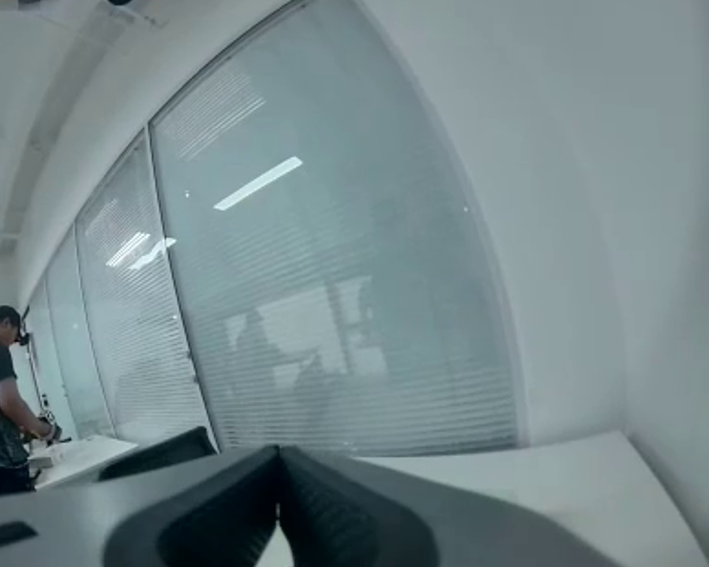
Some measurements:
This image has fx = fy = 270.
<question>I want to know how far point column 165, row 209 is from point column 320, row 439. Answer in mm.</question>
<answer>About 1068 millimetres.</answer>
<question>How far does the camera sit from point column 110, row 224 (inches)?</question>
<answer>About 43.1 inches.</answer>
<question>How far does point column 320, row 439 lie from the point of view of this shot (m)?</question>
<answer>About 0.766 metres.</answer>
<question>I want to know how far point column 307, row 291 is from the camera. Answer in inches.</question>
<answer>About 30.6 inches.</answer>
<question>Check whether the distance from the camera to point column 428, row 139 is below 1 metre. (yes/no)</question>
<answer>Yes.</answer>
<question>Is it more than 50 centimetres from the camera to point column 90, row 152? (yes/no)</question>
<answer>Yes.</answer>
